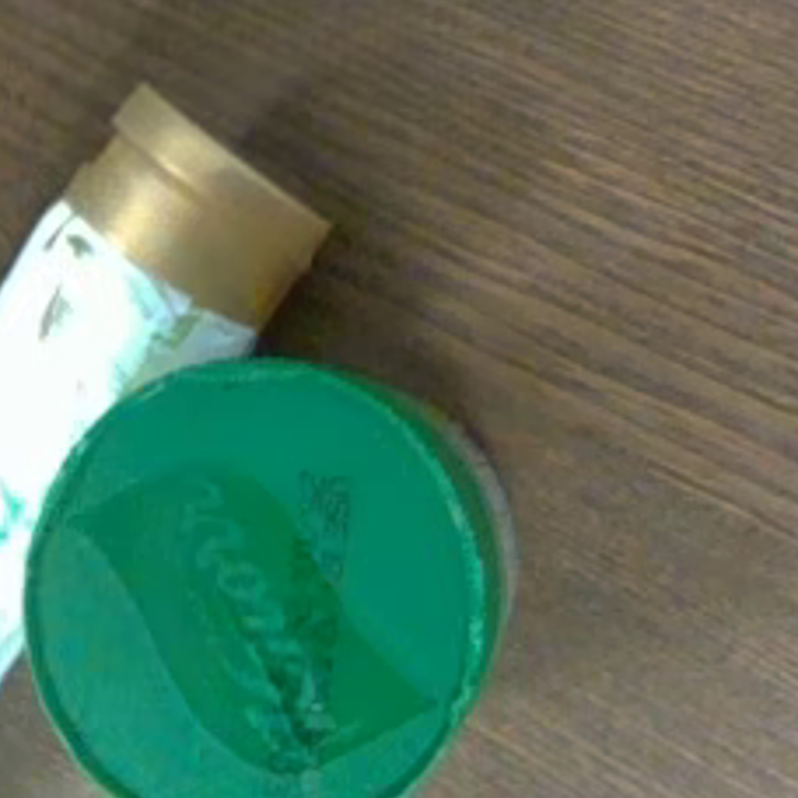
Operator: I'm about to grab the gold cap. How wide is it? [cm]
Robot: 2.5
Operator: Need the gold cap's length. [cm]
Robot: 4.3
Operator: What depth would a depth sensor at the camera report for the gold cap? [cm]
Robot: 20.5
